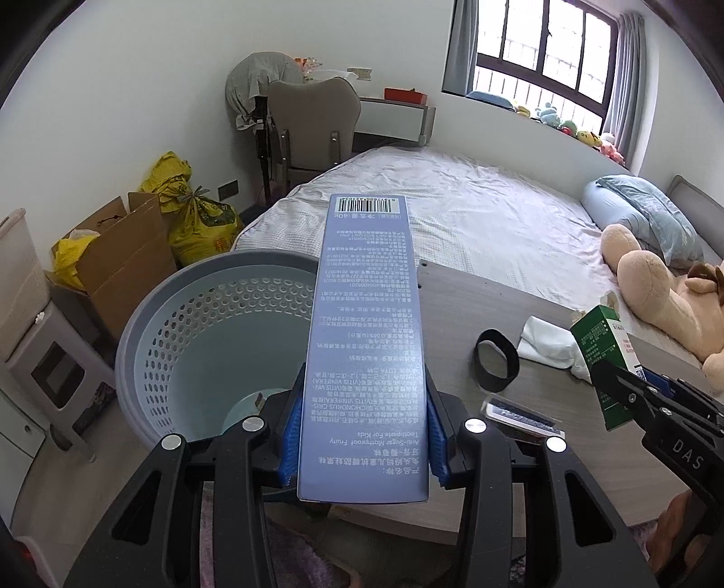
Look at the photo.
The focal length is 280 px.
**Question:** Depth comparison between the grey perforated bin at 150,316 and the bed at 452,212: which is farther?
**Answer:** bed

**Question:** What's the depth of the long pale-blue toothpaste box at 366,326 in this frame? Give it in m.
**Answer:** 0.106

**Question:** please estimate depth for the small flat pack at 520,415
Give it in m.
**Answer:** 0.197

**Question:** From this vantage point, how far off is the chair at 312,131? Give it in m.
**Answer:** 1.074

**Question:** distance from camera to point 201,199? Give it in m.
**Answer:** 1.034

